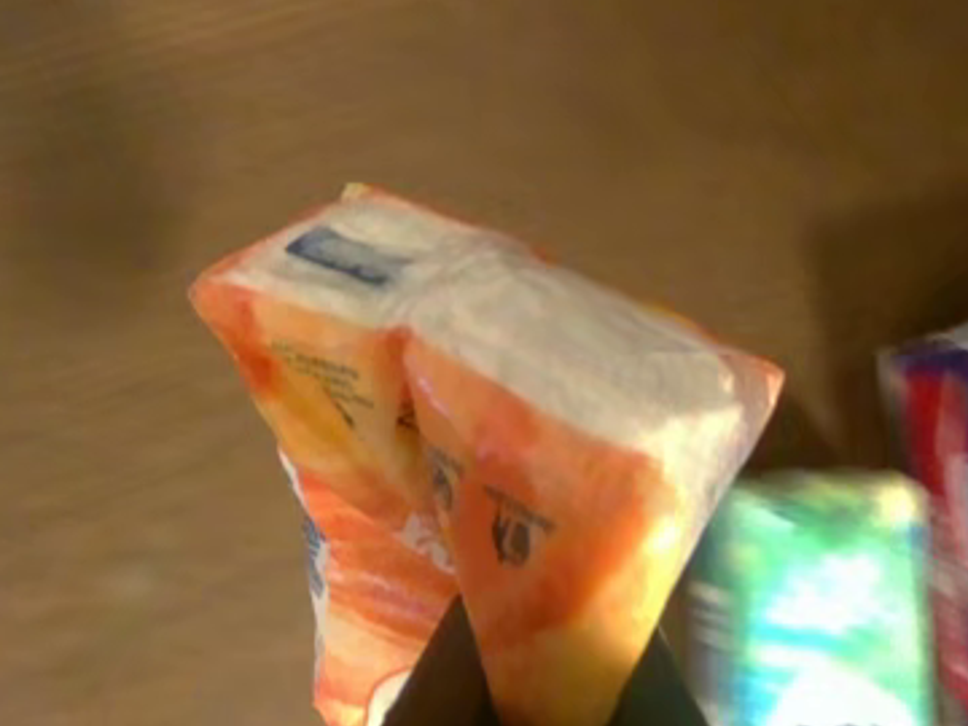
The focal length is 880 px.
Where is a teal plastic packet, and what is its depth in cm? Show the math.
Pixel: (810, 568)
Endpoints: (692, 640), (928, 627)
Apparent size = sqrt((928 - 692)**2 + (640 - 627)**2) = 236 px
Actual size ~ 5.8 cm
Depth = focal length * actual size / apparent size = 880 * 5.8 / 236 = 21.6 cm
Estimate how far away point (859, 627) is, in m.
0.209
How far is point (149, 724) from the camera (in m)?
0.192
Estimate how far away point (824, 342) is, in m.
0.245
